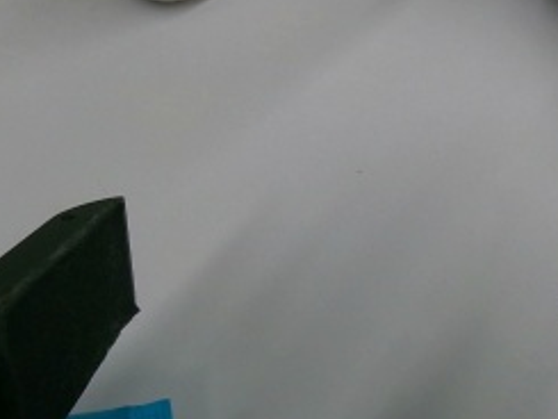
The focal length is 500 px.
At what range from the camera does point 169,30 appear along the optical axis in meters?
0.275

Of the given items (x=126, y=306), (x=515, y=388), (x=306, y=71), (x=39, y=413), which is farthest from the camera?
(x=306, y=71)

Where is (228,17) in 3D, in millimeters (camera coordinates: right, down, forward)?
(-28, -108, 275)

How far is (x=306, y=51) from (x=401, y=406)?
175mm

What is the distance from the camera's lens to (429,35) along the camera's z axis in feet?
0.818

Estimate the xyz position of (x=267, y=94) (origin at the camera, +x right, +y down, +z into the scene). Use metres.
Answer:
(-0.005, -0.057, 0.241)

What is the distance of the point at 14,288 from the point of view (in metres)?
0.066

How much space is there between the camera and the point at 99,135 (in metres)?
0.241

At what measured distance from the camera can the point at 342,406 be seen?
16.6 cm

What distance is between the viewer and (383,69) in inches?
9.48

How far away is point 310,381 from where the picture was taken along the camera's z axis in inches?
6.74

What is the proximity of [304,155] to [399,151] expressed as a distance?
4.2 cm

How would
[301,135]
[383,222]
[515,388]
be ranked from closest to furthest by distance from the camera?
[515,388]
[383,222]
[301,135]

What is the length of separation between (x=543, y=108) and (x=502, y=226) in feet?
0.221

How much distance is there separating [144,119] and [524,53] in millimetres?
190

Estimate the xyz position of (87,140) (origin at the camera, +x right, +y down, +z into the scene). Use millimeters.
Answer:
(-91, -33, 240)

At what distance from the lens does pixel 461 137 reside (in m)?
0.214

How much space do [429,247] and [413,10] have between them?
14.3 cm

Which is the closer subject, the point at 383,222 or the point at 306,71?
the point at 383,222

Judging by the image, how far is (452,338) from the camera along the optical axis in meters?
0.172

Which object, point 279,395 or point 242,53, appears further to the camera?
point 242,53

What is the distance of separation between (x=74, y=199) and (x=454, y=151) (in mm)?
168
